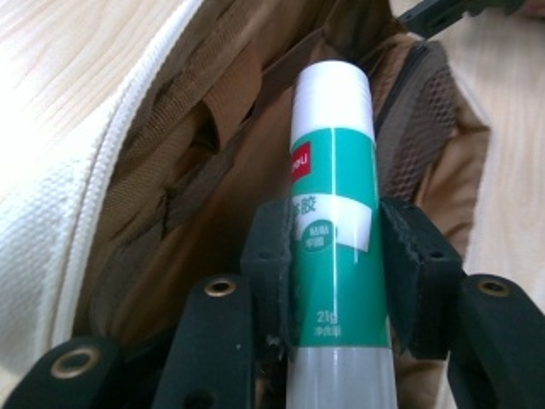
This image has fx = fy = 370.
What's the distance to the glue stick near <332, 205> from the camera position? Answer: approximately 0.095 m
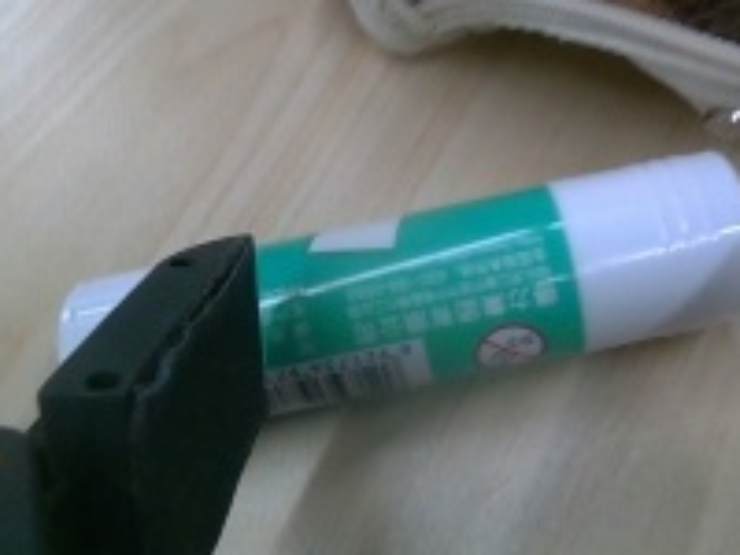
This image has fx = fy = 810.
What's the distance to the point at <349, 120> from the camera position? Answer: approximately 0.158 m
